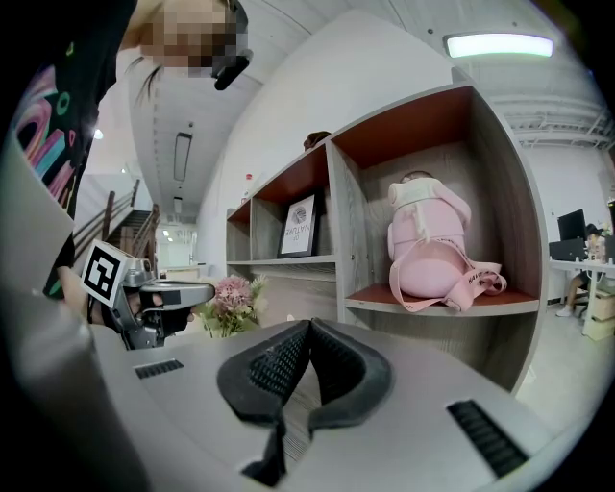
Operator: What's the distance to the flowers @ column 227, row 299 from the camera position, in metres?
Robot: approx. 0.214 m
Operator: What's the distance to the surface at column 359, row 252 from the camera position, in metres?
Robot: approx. 0.261 m
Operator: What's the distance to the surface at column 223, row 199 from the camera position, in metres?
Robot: approx. 1.093 m
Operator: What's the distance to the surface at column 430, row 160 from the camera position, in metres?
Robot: approx. 0.220 m
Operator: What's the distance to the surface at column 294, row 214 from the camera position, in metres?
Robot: approx. 0.458 m
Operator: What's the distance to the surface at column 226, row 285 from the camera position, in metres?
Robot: approx. 0.227 m
